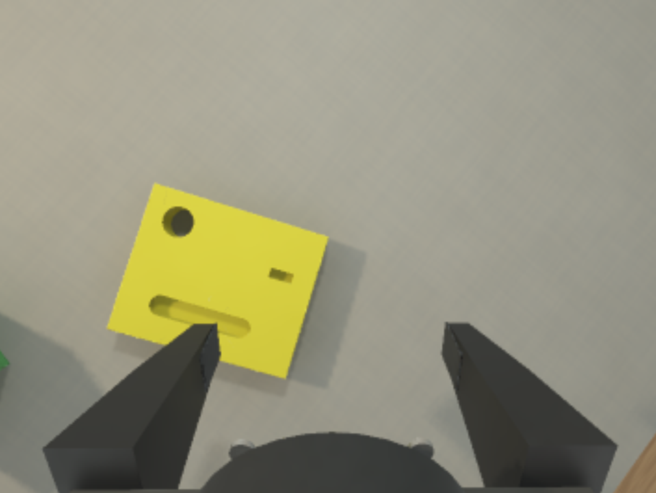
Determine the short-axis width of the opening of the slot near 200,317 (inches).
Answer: 0.4
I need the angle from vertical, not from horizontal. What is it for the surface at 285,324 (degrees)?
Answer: 90
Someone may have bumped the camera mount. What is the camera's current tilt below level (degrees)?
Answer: 86
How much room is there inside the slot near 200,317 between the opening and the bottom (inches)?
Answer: 0.2
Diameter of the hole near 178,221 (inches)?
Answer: 0.6
